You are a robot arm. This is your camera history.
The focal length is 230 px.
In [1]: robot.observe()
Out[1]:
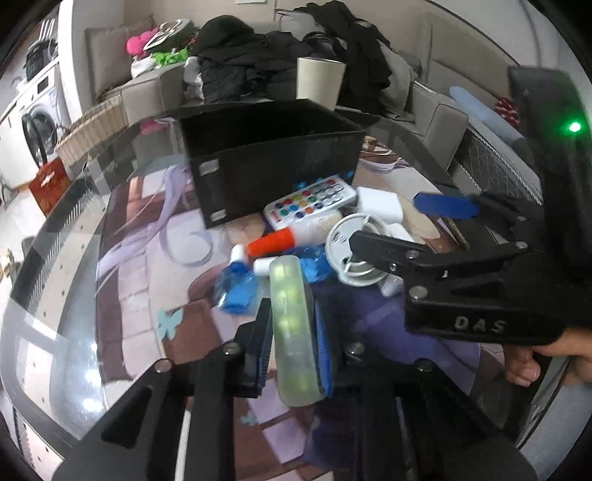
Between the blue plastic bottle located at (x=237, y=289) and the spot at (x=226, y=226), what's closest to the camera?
blue plastic bottle located at (x=237, y=289)
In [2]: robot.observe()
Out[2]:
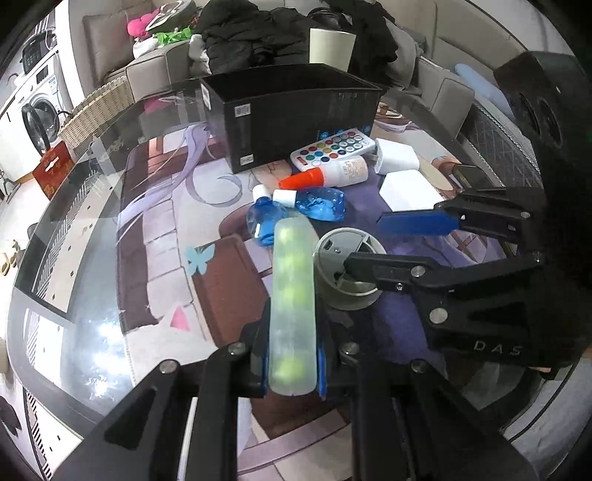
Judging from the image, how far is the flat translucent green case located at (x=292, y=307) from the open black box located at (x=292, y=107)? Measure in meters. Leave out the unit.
0.165
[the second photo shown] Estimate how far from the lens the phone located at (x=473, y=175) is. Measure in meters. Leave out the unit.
0.227
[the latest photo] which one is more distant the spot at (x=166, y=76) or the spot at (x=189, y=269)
spot at (x=166, y=76)
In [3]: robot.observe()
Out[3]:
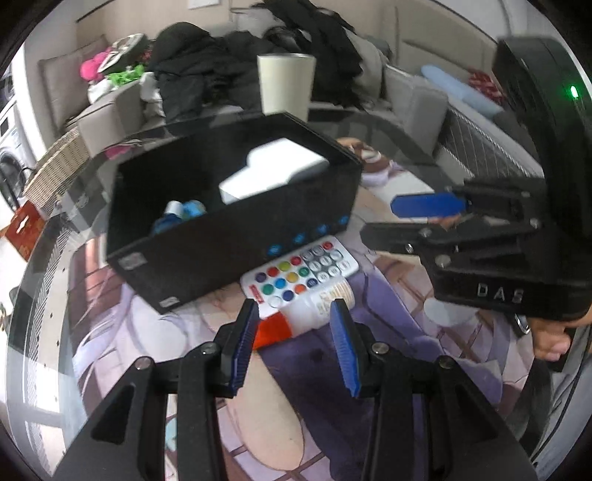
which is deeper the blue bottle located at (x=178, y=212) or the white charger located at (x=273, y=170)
blue bottle
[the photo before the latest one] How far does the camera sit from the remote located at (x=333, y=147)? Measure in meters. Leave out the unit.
0.209
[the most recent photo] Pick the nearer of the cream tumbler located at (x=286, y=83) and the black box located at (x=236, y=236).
black box
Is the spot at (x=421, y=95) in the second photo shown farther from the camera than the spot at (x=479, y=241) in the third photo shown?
Yes
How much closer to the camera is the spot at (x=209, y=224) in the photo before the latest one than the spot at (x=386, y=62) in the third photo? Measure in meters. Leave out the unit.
0.511
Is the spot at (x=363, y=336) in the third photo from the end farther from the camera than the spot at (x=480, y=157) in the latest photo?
No
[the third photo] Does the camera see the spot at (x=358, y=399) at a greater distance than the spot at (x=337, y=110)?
No
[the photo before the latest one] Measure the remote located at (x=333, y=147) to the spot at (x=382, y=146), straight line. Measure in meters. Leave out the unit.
0.050
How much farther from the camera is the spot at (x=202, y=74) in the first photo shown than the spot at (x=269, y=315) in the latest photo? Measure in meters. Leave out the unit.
0.525
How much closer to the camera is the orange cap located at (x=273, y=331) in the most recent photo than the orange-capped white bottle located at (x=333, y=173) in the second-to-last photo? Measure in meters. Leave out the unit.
0.054
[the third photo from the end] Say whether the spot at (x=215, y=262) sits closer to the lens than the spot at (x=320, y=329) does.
No
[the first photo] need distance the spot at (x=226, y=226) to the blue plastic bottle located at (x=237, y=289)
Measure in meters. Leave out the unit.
0.074
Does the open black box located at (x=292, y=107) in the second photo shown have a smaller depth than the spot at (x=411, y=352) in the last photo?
No
